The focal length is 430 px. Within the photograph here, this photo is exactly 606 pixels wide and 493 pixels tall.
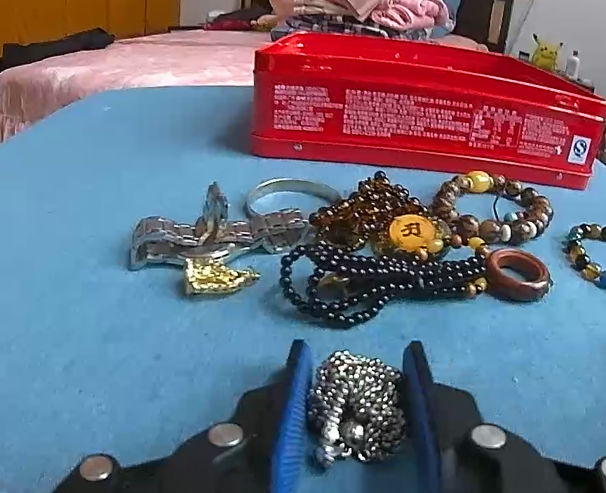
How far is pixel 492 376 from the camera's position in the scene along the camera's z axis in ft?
0.400

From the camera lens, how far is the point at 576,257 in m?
0.178

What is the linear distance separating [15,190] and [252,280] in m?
0.193

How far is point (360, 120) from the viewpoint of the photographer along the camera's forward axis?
25.8 centimetres

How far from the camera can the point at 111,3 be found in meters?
2.844

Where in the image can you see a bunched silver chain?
[355, 413]

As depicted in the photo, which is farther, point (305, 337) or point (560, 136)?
point (560, 136)

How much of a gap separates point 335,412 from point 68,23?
3.554m

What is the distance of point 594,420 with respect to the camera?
10.2 cm

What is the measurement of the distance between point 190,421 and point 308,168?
0.185m

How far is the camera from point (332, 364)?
0.109 meters

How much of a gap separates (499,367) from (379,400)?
5.1 centimetres

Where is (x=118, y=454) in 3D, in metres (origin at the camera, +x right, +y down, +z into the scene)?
(-0.049, 0.052, 0.095)

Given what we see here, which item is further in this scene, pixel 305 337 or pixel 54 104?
pixel 54 104

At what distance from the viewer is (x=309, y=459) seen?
0.098 m

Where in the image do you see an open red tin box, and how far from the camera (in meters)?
(425,108), 0.249 meters

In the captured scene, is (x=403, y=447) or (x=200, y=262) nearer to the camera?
(x=403, y=447)

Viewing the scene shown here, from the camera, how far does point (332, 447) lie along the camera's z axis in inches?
3.82

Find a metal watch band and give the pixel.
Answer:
(208,234)

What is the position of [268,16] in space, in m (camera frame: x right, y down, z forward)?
(-0.246, -1.391, 2.365)
